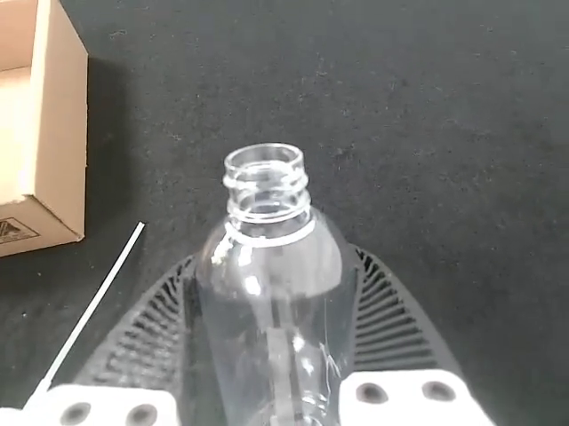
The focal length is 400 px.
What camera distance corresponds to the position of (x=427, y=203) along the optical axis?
0.225 m

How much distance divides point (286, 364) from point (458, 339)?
0.386 feet

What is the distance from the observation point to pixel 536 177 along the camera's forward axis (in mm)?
229

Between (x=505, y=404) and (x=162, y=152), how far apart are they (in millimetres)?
223

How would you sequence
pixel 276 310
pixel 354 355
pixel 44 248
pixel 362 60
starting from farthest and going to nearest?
pixel 362 60 → pixel 44 248 → pixel 276 310 → pixel 354 355

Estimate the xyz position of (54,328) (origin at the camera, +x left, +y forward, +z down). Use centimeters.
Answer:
(11.3, 20.4, 6.1)

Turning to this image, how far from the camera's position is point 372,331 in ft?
0.310

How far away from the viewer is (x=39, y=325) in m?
0.206

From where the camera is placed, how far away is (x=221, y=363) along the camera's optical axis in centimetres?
11.6

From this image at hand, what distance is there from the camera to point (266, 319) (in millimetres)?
111

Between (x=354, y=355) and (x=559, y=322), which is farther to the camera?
(x=559, y=322)

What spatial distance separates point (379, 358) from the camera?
3.43 inches

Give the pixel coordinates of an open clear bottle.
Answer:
(265, 186)

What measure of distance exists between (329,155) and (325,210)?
3.8 centimetres

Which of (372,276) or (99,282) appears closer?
(372,276)

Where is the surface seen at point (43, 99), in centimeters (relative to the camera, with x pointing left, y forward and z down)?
(12.0, 20.6, -5.5)

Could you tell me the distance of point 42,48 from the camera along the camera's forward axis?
0.216 meters

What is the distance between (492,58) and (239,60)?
17.1 cm
